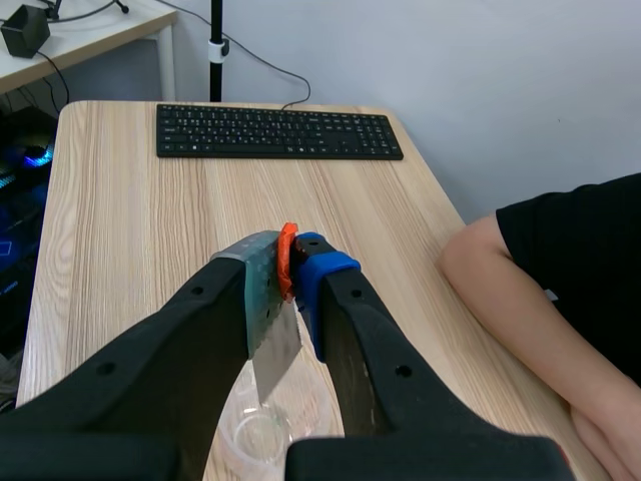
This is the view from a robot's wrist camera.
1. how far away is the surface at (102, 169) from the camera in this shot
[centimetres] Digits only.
54
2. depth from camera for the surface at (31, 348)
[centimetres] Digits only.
38
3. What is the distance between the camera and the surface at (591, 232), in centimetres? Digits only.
43
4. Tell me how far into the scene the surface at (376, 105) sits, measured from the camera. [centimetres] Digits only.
81
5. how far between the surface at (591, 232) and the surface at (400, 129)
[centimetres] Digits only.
42
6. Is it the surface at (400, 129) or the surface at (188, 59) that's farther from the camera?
surface at (188, 59)
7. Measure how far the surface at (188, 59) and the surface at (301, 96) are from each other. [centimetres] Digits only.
31
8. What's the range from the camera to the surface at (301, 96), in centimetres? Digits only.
88
